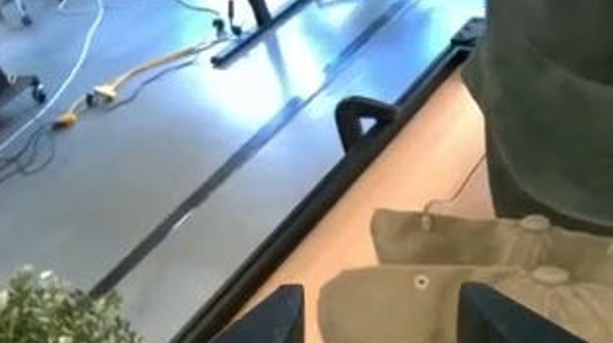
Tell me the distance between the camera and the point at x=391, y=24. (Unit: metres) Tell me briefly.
Somewhere near 3.05 metres.
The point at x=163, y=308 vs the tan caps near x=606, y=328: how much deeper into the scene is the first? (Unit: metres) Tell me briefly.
Around 1.58 metres, I think.
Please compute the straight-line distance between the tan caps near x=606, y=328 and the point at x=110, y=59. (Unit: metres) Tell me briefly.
Estimated: 3.63 metres.
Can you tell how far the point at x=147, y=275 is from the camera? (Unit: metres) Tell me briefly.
Maybe 2.00 metres.
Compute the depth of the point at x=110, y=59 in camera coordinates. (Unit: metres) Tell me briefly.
Looks like 3.61 metres.
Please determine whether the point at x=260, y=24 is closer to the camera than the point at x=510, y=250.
no
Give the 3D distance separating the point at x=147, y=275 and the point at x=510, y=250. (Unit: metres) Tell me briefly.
Looks like 1.77 metres.
